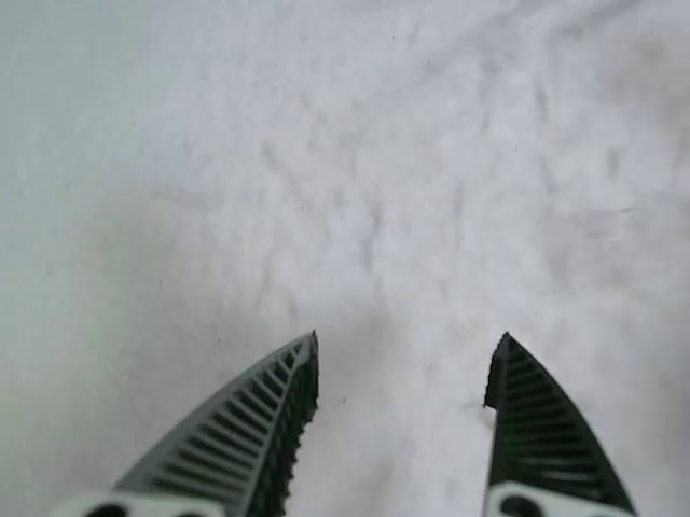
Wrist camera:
In camera coordinates, the surface at x=509, y=131 has a depth of nineteen centimetres.
The image puts the bare white table at x=377, y=162 at a depth of nineteen centimetres.
The vector from the surface at x=461, y=500 to the bare white table at x=377, y=162 has a length of twelve centimetres.
From the surface at x=238, y=312 to the surface at x=148, y=119 it is ten centimetres.
The surface at x=461, y=500 sits sixteen centimetres from the camera.
